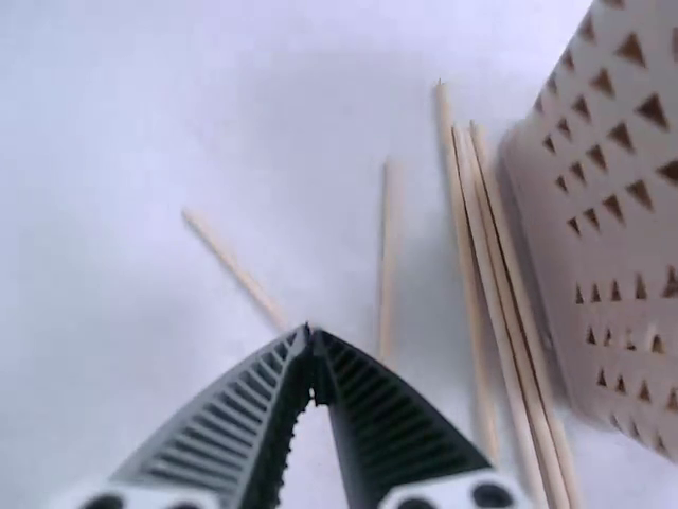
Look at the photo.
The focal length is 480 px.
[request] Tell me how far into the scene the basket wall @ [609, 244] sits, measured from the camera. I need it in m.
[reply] The camera is 0.143 m from the basket wall @ [609, 244].
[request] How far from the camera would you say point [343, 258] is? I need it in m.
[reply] Roughly 0.225 m from the viewpoint.
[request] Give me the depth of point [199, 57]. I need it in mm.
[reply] Roughly 253 mm.
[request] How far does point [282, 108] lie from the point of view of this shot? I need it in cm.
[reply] Close to 24.2 cm.
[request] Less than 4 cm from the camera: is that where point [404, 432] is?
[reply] No
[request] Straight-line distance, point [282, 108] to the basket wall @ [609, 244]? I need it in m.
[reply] Somewhere around 0.164 m.
